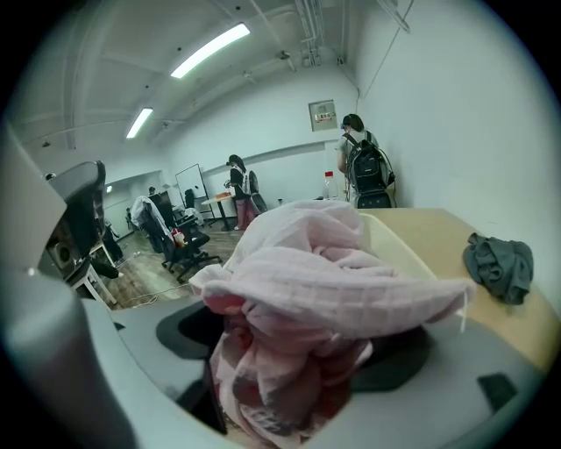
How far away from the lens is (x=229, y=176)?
3131 mm

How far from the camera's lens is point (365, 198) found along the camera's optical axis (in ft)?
3.42

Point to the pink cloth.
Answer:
(307, 262)

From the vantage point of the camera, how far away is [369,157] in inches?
36.45

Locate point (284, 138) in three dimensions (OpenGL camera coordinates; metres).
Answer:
(0.049, 1.793, -2.376)

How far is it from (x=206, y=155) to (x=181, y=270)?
2851 mm

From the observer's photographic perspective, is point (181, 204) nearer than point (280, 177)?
No

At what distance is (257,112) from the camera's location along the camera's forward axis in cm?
223.6

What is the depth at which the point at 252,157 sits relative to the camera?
110.34 inches

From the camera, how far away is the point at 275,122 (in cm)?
226.2

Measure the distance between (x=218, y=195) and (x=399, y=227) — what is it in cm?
344.3

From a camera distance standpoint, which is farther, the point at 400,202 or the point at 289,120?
the point at 289,120

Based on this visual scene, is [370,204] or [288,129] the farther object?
[288,129]

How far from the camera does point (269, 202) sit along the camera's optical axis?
3.23 metres

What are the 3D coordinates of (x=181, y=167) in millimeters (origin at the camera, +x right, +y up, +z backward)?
(-3148, 1844, -3339)

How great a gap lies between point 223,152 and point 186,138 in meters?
1.46

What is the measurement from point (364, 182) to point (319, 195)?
1.81 metres

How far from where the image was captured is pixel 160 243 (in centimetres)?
128.5
